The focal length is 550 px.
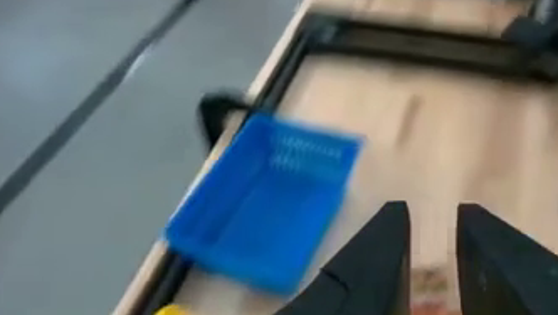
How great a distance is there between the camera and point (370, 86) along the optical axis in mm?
627

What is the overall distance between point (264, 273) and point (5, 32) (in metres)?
2.335

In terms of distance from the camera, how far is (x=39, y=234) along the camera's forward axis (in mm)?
1640

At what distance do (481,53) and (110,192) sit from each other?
1325 millimetres

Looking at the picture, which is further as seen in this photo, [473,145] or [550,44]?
[473,145]

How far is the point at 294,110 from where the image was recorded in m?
0.616

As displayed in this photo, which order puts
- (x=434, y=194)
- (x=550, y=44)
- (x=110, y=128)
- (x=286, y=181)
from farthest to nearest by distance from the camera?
1. (x=110, y=128)
2. (x=286, y=181)
3. (x=434, y=194)
4. (x=550, y=44)

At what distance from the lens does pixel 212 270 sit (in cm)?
47.7

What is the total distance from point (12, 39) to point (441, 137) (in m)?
2.226

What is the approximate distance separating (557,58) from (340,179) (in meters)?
0.221

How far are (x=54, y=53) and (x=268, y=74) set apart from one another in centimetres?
185.8

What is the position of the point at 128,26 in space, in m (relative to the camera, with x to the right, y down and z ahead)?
(-0.599, -0.540, 2.356)

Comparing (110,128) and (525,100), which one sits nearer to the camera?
(525,100)

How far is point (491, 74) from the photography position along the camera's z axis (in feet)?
1.992

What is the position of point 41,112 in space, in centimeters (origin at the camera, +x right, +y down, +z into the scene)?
(-78.8, -15.8, 202.2)

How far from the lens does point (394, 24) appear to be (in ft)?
2.226

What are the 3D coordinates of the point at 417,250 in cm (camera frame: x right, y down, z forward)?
(12.3, 8.2, 47.1)

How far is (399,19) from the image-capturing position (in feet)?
2.295

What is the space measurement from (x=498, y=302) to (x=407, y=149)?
1.612ft

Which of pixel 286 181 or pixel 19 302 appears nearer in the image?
pixel 286 181

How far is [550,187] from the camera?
49.3 centimetres

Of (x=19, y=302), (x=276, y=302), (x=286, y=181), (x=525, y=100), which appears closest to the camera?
(x=276, y=302)

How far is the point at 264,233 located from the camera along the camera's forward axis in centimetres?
50.3
